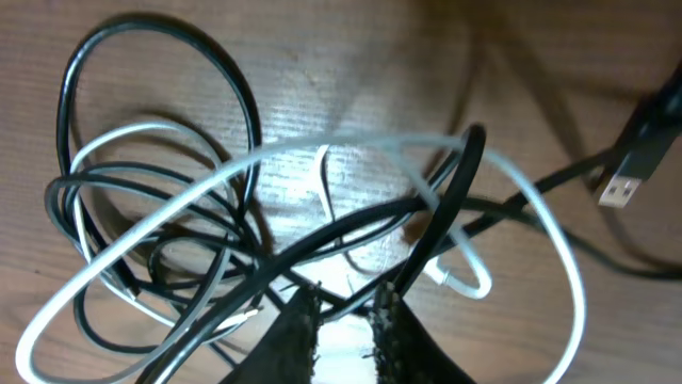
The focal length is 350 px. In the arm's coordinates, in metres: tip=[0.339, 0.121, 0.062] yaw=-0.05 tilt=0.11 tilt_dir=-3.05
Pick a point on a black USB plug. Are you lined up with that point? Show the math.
Black USB plug: at (659, 108)
Spot straight below the gripper: (355, 199)
Gap right in the picture ~ 0.109 m
Gap up in the picture ~ 0.045 m
Picture right, in the arm's axes = (cos(yaw), sin(yaw)) = (cos(-0.05), sin(-0.05)) = (0.999, -0.050)
Picture up, in the arm's axes = (-sin(yaw), cos(yaw)) = (0.050, 0.999)
Move = gap right * picture right + gap up * picture up = 0.109 * (0.999, -0.050) + 0.045 * (0.050, 0.999) = (0.111, 0.040) m
New position = tip + move = (0.339, 0.121) + (0.111, 0.040) = (0.450, 0.161) m
Length of the move = sqrt(0.111**2 + 0.040**2) = 0.118 m
Lined up (within 0.02 m)? 0.118 >= 0.02, so no
